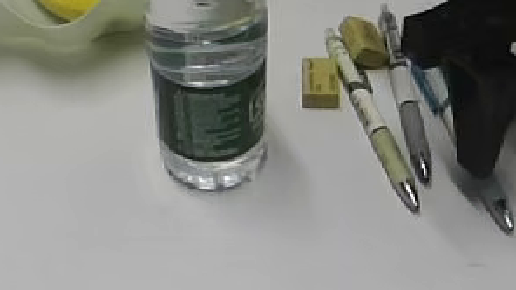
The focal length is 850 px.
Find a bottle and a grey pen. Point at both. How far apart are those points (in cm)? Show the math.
Bottle: at (208, 11), depth: about 37.0 cm
Grey pen: at (420, 133), depth: about 47.1 cm
Difference in the image plane: about 12.3 cm
Depth difference = 47.1 - 37.0 = 10.1 cm
Straight-line distance = sqrt(difference in the image plane^2 + depth difference^2) = sqrt(12.3^2 + 10.1^2) = 15.9 cm
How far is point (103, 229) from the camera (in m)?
0.437
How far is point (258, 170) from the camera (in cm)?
46.2
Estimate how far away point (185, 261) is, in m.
0.424
